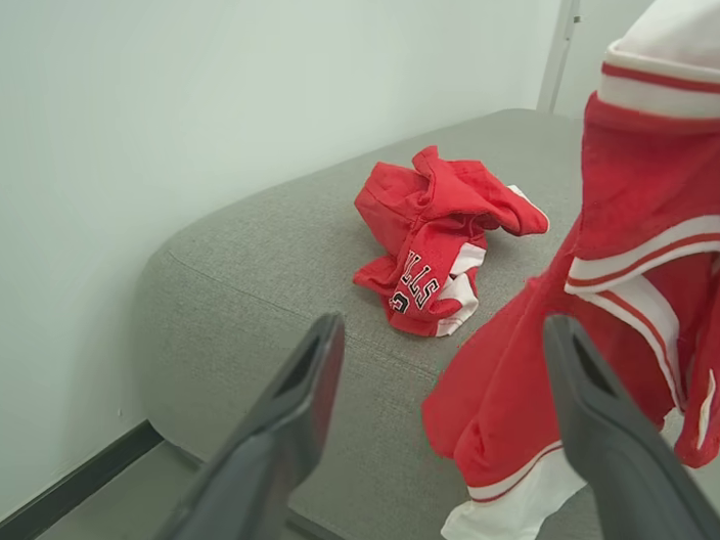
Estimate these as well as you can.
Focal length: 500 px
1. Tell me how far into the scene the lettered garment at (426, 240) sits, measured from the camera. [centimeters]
40.0cm
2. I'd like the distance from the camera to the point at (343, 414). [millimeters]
420mm
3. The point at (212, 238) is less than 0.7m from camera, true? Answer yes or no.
yes
